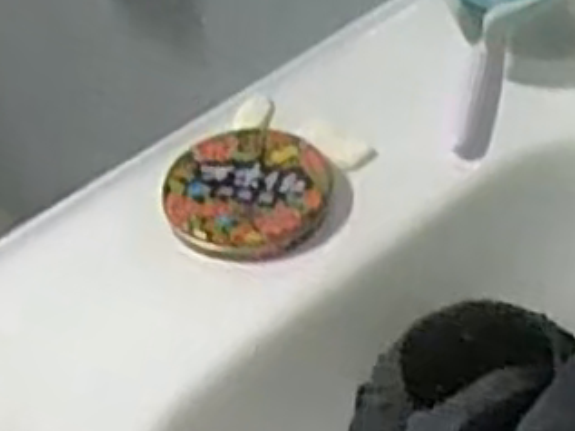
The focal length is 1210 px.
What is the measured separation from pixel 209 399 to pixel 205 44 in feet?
1.990

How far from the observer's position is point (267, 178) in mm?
515

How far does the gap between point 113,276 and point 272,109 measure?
0.116m

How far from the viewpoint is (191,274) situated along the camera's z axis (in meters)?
0.514

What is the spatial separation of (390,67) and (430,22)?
0.028 metres

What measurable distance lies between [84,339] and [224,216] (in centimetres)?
7.6

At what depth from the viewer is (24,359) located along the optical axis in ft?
1.612

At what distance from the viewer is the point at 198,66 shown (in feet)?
3.466

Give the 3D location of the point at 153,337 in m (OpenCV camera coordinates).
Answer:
(-0.055, 0.050, 0.503)

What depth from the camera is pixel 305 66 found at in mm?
578

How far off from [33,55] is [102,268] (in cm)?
147.7

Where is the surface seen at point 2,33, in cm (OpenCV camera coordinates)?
(-44.2, -28.3, 186.6)

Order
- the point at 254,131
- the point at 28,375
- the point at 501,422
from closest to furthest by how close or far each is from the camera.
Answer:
1. the point at 501,422
2. the point at 28,375
3. the point at 254,131

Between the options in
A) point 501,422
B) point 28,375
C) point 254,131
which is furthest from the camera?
point 254,131

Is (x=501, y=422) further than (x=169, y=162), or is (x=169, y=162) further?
(x=169, y=162)

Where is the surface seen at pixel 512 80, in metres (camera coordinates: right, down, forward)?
(0.109, -0.065, 0.578)

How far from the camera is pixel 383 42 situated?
568mm

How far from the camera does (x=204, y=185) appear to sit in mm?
517

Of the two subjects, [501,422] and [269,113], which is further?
[269,113]

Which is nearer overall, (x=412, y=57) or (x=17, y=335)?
(x=17, y=335)

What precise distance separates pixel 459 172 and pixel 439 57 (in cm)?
6.0

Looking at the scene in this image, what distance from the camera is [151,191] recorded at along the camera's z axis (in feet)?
1.708

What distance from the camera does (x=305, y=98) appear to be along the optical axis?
570 mm
